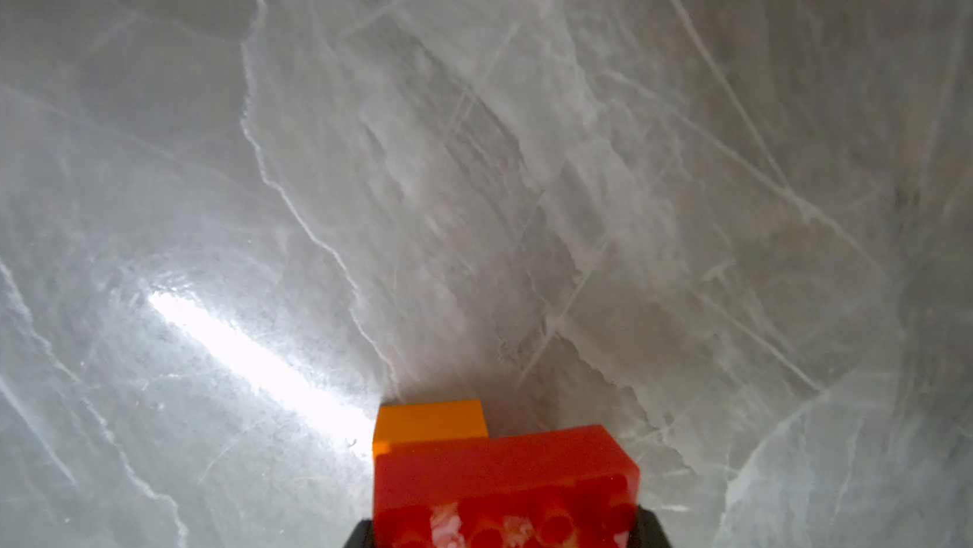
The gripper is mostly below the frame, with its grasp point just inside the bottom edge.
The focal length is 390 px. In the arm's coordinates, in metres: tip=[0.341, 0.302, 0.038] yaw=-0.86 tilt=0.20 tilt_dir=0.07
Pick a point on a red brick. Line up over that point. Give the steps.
Red brick: pixel (505, 474)
Spot straight below the gripper: (470, 543)
Gap right in the picture ≈ 0.009 m
Gap up in the picture ≈ 0.016 m
Picture right, in the arm's axes = (cos(yaw), sin(yaw)) = (cos(-0.86), sin(-0.86)) = (0.652, -0.758)
Picture up, in the arm's axes = (-sin(yaw), cos(yaw)) = (0.758, 0.652)
Move = gap right × picture right + gap up × picture up = 0.009 × (0.652, -0.758) + 0.016 × (0.758, 0.652) = (0.018, 0.004) m
Target = tip + move = (0.341, 0.302) + (0.018, 0.004) = (0.359, 0.306) m
Length of the move = √(0.018² + 0.004²) = 0.018 m
Lined up before moving (within 0.02 m)? 0.018 < 0.02, so yes
